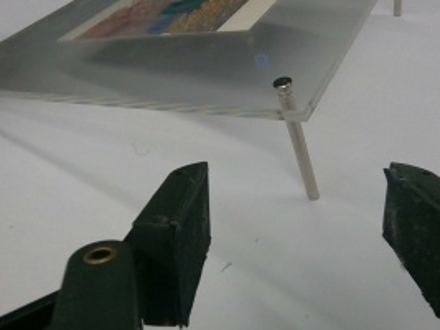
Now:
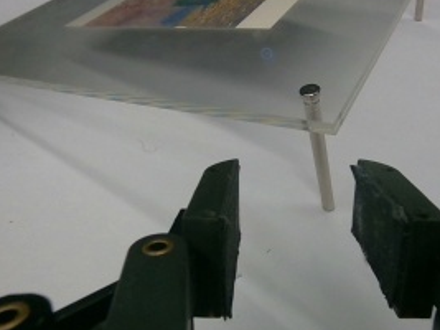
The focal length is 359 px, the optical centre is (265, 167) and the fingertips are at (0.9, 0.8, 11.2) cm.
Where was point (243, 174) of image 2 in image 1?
[221, 173]
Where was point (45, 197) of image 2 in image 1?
[42, 202]
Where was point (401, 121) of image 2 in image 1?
[381, 111]
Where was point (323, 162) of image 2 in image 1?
[303, 151]
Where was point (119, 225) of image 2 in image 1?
[115, 224]
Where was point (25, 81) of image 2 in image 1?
[20, 94]
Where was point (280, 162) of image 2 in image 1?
[265, 156]
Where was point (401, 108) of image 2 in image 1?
[381, 99]
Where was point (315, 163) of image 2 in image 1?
[295, 152]
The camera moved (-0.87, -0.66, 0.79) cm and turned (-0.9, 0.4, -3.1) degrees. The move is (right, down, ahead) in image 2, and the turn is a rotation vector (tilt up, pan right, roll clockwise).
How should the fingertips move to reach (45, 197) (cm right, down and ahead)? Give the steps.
Same point in image 1: (42, 202)
Lens distortion: small
Corrected for the turn = (42, 202) rotated by (0.9, -0.4, 3.1) degrees = (37, 184)
Shift in y = 184 − 197 = -13 px
Pixels from centre = 184 − 167 = 17 px
Depth = (focal length × move down − pixels from centre × move ahead) / shift = (359 × (-0.66) − 17 × 0.79) / (-13) = (-236.94 − 13.43) / (-13) = -250.37 / (-13) = 19.3 cm
Right of the camera = (x − centre x) × depth / focal length = (45 − 265) × 19.3 / 359 = -11.8 cm
Down from the camera = (y − centre y) × depth / focal length = (197 − 167) × 19.3 / 359 = 1.6 cm
Offset = (right, down, depth) − fingertips = (-11.8, 1.6, 19.3) − (0.9, 0.8, 11.2) = (-12.7, 0.8, 8.1) cm
Is that point where the fingertips would close? no
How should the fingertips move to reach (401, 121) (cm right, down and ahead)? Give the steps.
Same point in image 1: (381, 111)
Lens distortion: small
Corrected for the turn = (381, 111) rotated by (0.9, -0.4, 3.1) degrees = (382, 112)
Shift in x = 382 − 401 = -19 px
Pixels from centre = 382 − 265 = 117 px
Depth = (focal length × move right − pixels from centre × move ahead) / shift = (359 × (-0.87) − 117 × 0.79) / (-19) = (-312.33 − 92.43) / (-19) = -404.76 / (-19) = 21.3 cm
Right of the camera = (x − centre x) × depth / focal length = (401 − 265) × 21.3 / 359 = 8.1 cm
Down from the camera = (y − centre y) × depth / focal length = (121 − 167) × 21.3 / 359 = -2.7 cm
Offset = (right, down, depth) − fingertips = (8.1, -2.7, 21.3) − (0.9, 0.8, 11.2) = (7.2, -3.5, 10.1) cm
Is that point where the fingertips would close? no
